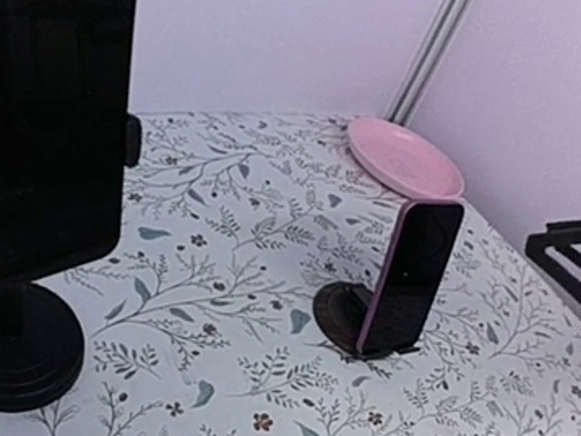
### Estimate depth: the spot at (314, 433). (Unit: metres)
Approx. 0.407 m.

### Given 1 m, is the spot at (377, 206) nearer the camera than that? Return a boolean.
True

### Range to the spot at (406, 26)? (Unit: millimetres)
Approx. 854 mm.

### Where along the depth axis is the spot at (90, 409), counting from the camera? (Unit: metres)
Approx. 0.348 m.

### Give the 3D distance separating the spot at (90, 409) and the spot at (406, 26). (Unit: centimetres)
Approx. 74.9 cm.

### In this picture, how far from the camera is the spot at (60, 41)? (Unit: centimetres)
Approx. 19.9 cm.

